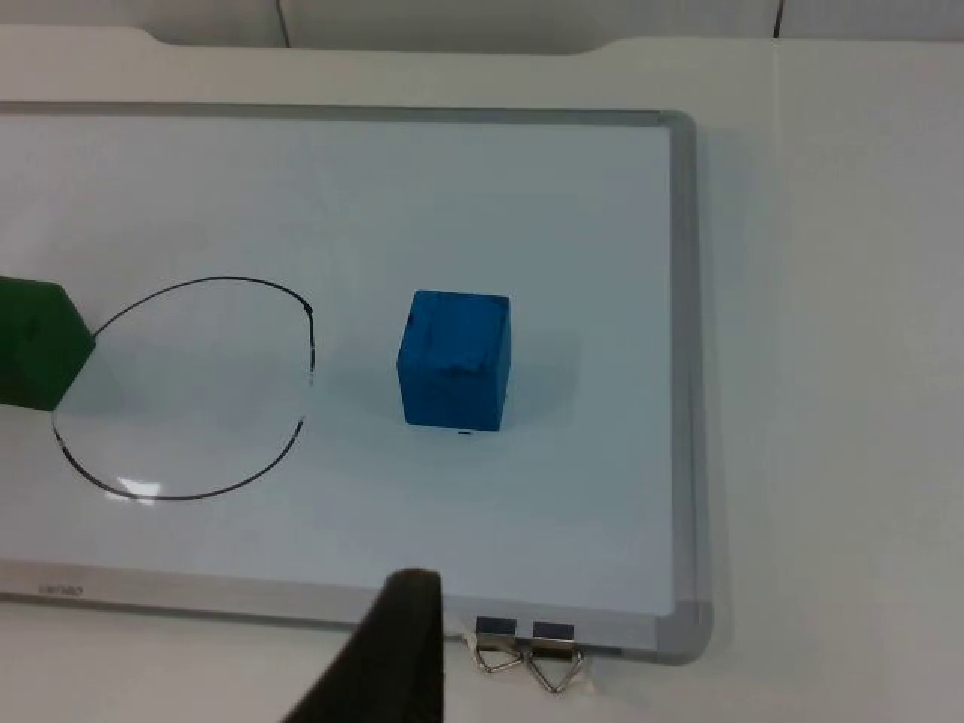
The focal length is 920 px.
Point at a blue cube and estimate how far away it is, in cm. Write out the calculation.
Position in the image: (457, 342)
Edges: (448, 426), (458, 294)
Size in the image = sqrt((458 - 448)**2 + (426 - 294)**2) = 132 px
Actual size ~ 6.6 cm
Depth = focal length * actual size / size in the image = 920 * 6.6 / 132 = 46.0 cm
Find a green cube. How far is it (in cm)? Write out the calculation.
Position in the image: (45, 338)
Edges: (47, 282), (47, 410)
Size in the image = 410 - 282 = 128 px
Actual size ~ 6.9 cm
Depth = focal length * actual size / size in the image = 920 * 6.9 / 128 = 49.6 cm
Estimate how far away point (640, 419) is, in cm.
46.2
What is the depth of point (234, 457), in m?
0.464
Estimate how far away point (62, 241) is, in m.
0.584
